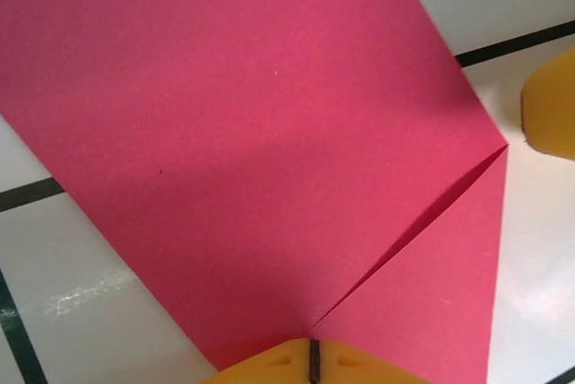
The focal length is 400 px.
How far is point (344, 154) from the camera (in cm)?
10.4
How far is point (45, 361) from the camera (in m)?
0.086
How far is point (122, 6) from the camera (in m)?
0.091
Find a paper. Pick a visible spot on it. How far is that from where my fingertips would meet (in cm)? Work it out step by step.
Where the fingertips would meet: pixel (315, 360), depth ≈ 9.4 cm
Paper: pixel (256, 131), depth ≈ 9.8 cm
Ahead = object depth - fingertip depth = 9.8 - 9.4 = 0.4 cm
Right of the fingertips ≈ -1.4 cm
Down from the fingertips ≈ -5.5 cm
Distance = √(ahead² + right² + down²) = √(0.4² + (-1.4)² + (-5.5)²) = 5.7 cm
